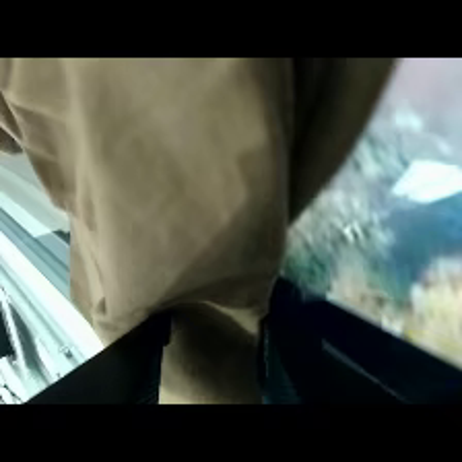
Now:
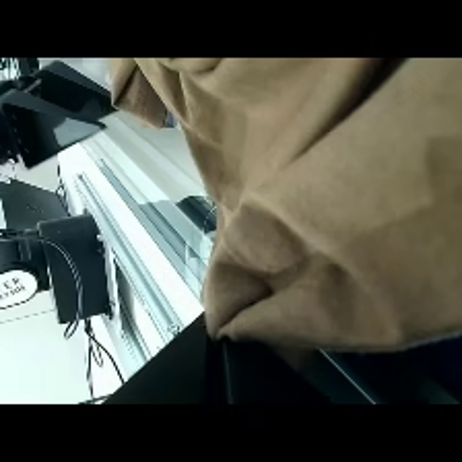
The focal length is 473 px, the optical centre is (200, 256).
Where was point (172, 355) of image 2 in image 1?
on the gripper
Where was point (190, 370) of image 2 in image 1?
on the gripper
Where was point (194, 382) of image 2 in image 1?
on the gripper
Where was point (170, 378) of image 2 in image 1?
on the gripper
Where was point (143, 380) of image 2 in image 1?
on the gripper
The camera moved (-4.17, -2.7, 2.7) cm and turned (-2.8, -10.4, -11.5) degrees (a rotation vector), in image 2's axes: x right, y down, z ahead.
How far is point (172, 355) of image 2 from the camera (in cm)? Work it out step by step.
Same point in image 1: it moves with the camera, so can't triangulate
Depth by eye ≈ 12.6 cm
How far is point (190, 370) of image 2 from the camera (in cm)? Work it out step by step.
Same point in image 1: it moves with the camera, so can't triangulate
Depth by eye ≈ 11.8 cm
